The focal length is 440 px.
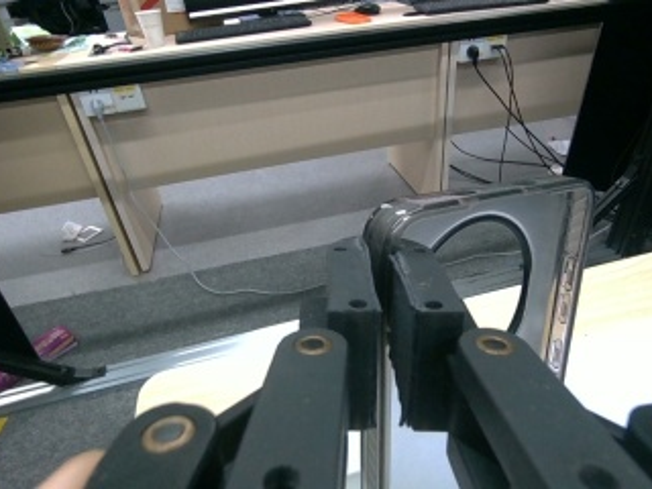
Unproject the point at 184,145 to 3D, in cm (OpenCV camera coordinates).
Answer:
(-47.5, -33.2, 149.9)

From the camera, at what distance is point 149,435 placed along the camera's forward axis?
0.06 m

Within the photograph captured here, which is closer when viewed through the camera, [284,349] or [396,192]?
[284,349]

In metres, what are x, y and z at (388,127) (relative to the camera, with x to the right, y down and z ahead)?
(0.227, -0.427, 1.605)

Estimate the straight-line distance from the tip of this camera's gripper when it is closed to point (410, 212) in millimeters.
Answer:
18

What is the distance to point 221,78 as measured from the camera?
54.83 inches

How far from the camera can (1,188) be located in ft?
4.70

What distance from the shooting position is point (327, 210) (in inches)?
77.79

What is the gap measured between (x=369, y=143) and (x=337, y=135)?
0.13 metres

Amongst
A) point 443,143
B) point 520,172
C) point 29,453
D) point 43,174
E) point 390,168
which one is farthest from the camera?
point 390,168

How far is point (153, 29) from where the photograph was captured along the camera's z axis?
4.538 feet

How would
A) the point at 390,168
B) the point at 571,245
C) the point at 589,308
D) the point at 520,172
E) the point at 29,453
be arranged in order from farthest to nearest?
the point at 390,168
the point at 520,172
the point at 29,453
the point at 589,308
the point at 571,245

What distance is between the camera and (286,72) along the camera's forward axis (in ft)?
4.66

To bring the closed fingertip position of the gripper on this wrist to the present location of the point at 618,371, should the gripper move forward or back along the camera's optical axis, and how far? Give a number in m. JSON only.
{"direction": "forward", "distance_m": 0.237}

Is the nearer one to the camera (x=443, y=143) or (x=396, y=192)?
(x=443, y=143)

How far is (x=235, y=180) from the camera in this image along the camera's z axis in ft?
7.63

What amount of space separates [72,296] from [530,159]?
2042 millimetres

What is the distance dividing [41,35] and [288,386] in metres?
1.86

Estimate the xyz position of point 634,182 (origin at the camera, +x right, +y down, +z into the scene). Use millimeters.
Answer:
(941, -190, 1309)

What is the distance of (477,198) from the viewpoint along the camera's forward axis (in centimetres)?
12.7

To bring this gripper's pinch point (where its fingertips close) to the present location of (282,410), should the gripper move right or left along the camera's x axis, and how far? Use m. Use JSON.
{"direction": "left", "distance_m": 0.019}

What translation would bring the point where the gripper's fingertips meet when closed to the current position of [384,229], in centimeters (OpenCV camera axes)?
(0.2, -1.2, 0.3)

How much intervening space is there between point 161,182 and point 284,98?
0.52m

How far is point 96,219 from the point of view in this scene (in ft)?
6.85

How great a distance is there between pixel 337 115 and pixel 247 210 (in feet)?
2.33

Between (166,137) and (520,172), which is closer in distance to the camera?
(166,137)

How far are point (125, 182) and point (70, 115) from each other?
27.4 cm
